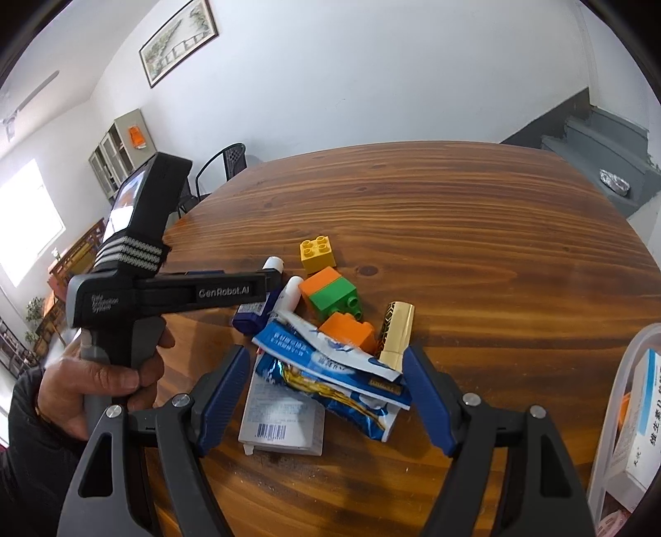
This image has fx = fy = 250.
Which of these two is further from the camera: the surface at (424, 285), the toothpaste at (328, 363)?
surface at (424, 285)
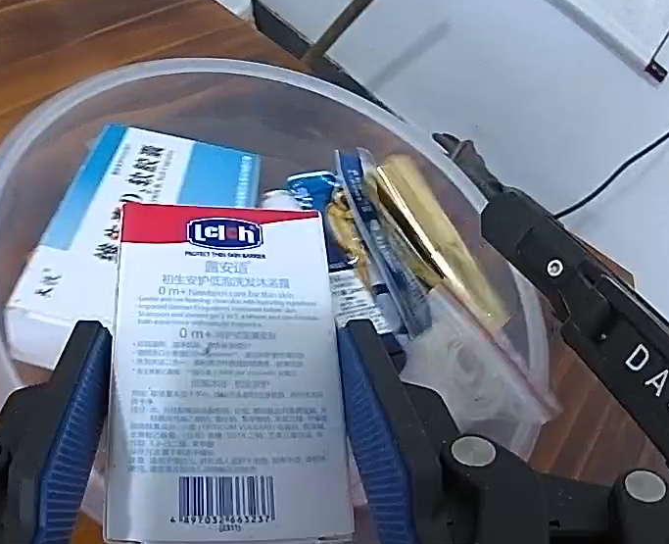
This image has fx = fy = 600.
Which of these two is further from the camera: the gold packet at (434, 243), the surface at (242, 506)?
gold packet at (434, 243)
